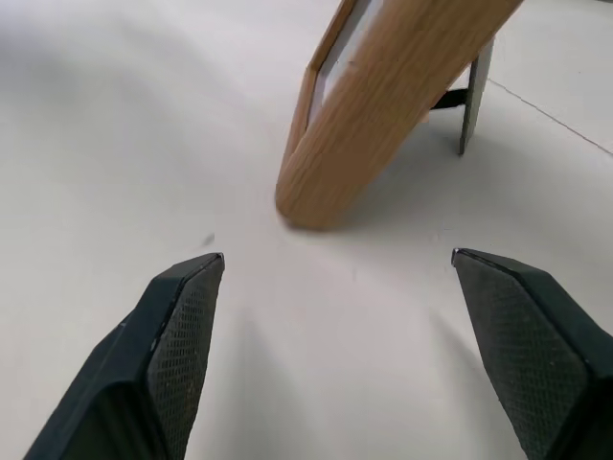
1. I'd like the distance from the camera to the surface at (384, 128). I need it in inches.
5
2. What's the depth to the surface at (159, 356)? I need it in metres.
0.06
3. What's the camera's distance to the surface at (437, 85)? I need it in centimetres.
11
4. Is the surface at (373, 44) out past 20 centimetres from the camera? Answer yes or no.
no
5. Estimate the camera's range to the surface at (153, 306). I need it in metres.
0.07
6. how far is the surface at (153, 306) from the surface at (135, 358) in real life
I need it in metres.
0.01
